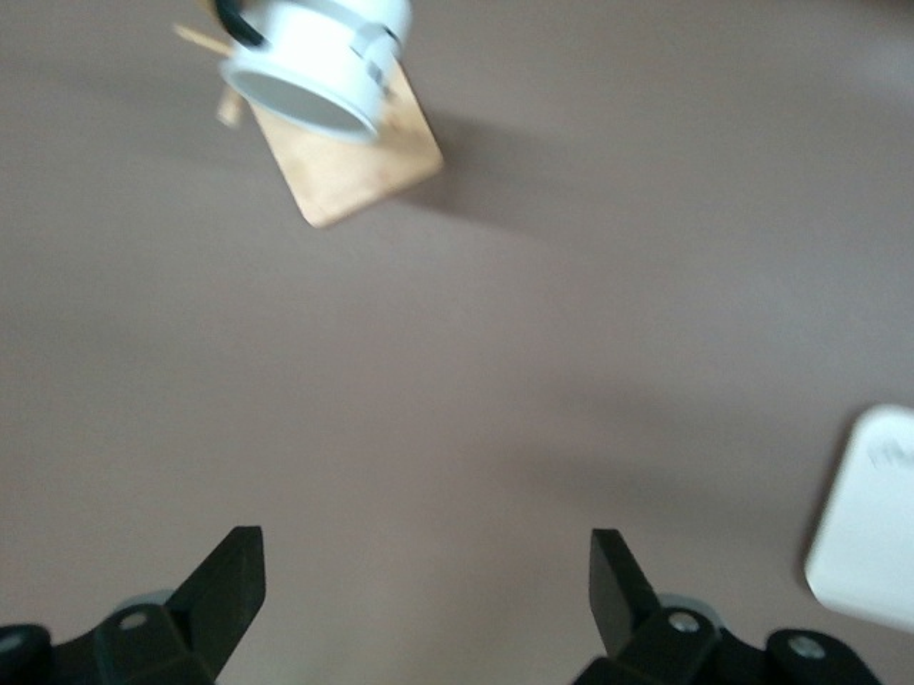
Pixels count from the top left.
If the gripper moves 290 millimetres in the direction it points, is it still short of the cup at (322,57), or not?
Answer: No.
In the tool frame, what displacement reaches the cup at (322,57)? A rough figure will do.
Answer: Left 0.07 metres / up 0.21 metres / forward 0.16 metres.
